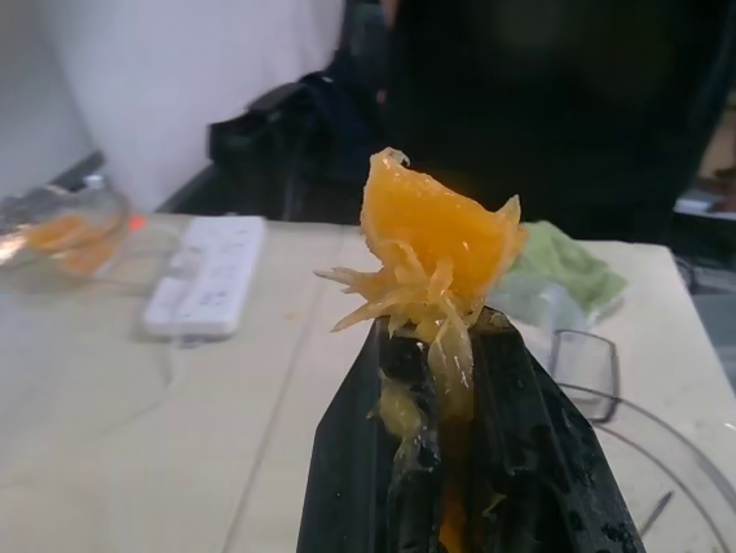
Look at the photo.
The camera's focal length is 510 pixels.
Query: Locate an orange segment and estimate the distance from the camera (cm). If something is missing from the image, reply "missing".
Result: x=431, y=241, 8 cm
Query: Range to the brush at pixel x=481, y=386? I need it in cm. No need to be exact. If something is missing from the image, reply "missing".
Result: missing
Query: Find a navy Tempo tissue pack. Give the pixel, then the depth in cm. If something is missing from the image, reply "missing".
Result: missing
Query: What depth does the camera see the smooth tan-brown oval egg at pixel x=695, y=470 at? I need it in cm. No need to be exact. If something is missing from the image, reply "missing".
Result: missing
Query: Depth of the point at x=444, y=263 from the viewer? I need it in cm. No need to be exact.
Result: 8 cm
